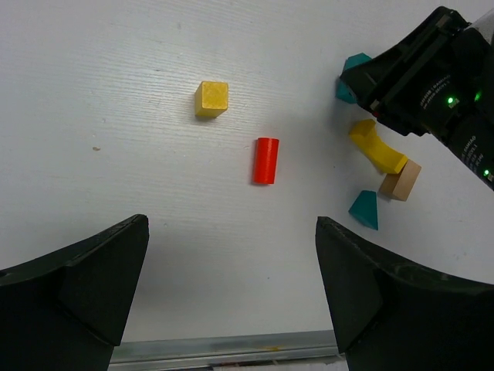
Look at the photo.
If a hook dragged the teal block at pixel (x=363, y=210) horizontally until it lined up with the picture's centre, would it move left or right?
left
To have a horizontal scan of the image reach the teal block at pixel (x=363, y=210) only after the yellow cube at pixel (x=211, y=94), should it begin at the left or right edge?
left
